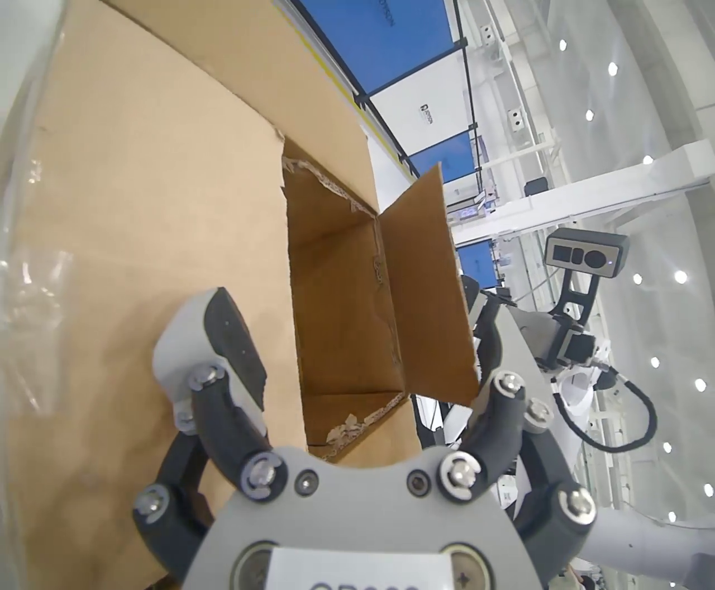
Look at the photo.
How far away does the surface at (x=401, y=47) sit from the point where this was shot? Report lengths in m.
2.286 meters
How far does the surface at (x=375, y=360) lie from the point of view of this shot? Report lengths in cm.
33.5 centimeters
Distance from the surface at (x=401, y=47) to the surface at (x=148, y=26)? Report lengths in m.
3.050 meters
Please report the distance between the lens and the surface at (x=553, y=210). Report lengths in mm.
5871 millimeters
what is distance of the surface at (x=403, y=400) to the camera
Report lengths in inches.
12.1 inches
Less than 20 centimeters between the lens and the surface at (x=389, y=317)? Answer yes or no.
no
